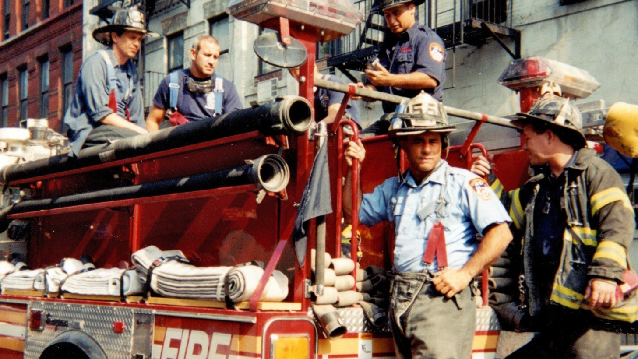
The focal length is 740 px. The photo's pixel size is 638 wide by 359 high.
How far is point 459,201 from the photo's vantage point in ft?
11.5

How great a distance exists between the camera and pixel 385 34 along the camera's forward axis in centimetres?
515

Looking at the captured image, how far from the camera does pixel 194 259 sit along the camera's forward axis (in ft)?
12.9

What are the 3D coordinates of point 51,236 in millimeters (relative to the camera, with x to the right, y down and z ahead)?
(-1887, 400, 5214)

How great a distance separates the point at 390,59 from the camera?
503cm

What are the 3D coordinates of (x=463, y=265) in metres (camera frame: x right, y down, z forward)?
(0.67, 0.40, 3.47)

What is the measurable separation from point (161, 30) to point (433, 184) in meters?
19.4

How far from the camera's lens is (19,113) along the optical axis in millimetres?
28537

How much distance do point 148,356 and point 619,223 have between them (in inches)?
91.9

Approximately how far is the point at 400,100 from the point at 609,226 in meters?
1.16

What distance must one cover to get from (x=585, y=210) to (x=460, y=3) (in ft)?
34.4

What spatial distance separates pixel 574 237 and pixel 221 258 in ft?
5.76

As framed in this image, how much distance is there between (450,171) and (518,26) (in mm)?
10245

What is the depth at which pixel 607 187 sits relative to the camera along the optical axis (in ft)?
11.8

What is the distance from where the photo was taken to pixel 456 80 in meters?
13.9

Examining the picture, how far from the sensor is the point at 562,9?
40.6 feet

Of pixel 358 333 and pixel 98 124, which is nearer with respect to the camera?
pixel 358 333

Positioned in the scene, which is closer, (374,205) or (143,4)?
(374,205)

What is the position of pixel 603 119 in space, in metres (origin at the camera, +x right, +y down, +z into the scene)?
(1.76, -0.37, 4.65)

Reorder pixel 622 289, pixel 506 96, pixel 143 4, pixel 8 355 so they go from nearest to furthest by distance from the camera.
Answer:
pixel 622 289 < pixel 8 355 < pixel 506 96 < pixel 143 4

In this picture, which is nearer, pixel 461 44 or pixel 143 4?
pixel 461 44

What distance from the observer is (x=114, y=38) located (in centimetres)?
532

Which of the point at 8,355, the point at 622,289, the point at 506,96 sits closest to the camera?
the point at 622,289
